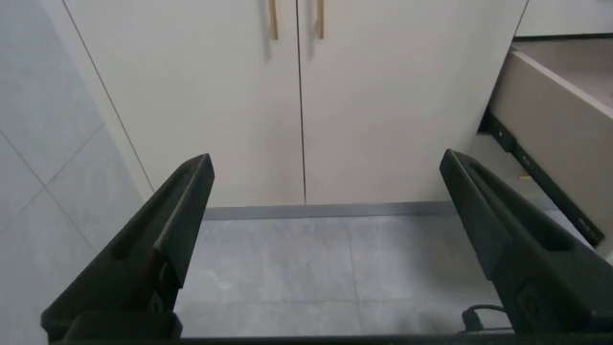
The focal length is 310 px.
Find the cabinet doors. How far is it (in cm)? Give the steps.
Position in the image: (383, 96)
Endpoints: (302, 102), (487, 102)
Span in the image = 487 - 302 = 185 px
True span ≈ 41.4 cm
Distance = focal length · true span / span in the image = 310 · 41.4 / 185 = 69.4 cm
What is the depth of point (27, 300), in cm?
49.2
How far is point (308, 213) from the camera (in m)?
1.008
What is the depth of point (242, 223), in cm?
101.5
